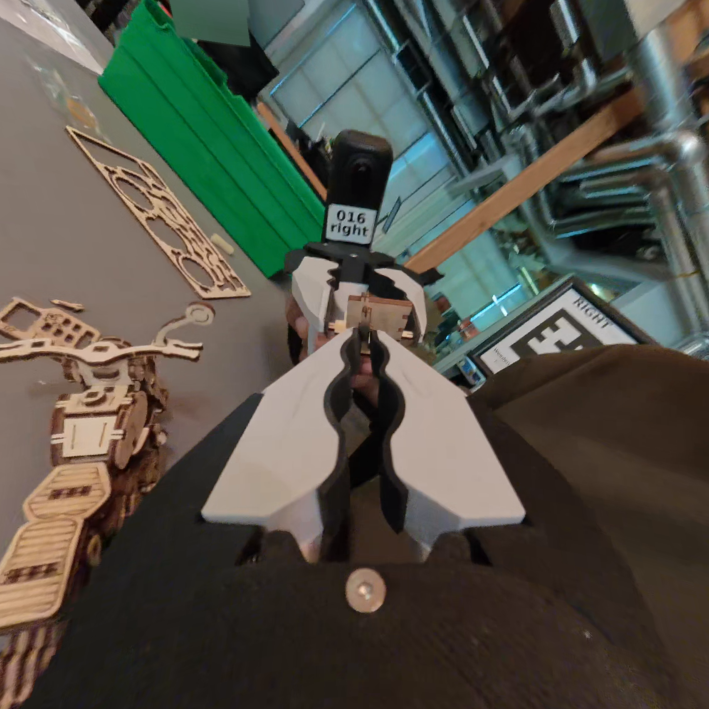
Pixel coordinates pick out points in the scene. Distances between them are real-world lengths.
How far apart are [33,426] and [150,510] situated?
11.1cm

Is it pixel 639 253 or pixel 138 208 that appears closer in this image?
pixel 138 208

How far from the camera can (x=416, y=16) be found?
13.558 ft

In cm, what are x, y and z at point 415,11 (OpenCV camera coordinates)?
(76.4, -411.8, 408.7)

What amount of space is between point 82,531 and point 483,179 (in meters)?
5.202

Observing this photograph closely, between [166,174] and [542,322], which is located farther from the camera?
[542,322]

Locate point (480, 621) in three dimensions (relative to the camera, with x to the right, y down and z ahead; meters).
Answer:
(0.018, 0.037, 0.045)

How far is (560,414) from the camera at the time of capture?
0.296 metres

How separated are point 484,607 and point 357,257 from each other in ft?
0.780

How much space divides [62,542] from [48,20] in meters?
0.550

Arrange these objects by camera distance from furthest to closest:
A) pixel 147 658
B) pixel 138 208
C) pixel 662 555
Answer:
1. pixel 138 208
2. pixel 662 555
3. pixel 147 658

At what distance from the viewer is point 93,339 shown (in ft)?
0.590

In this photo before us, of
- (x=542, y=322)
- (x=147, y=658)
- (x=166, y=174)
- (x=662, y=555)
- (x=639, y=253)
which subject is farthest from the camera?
(x=639, y=253)

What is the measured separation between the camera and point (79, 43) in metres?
0.409

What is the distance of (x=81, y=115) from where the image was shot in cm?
30.6

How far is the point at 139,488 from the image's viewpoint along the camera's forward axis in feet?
0.424

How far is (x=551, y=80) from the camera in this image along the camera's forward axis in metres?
3.178

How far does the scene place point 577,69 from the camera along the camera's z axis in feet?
7.362

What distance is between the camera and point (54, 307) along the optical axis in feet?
0.580

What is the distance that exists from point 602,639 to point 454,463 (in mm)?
35

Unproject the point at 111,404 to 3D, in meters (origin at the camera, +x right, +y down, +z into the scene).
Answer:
(-0.082, 0.017, 0.119)

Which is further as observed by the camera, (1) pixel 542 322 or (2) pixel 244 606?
(1) pixel 542 322

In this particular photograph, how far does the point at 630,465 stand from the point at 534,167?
9.726ft
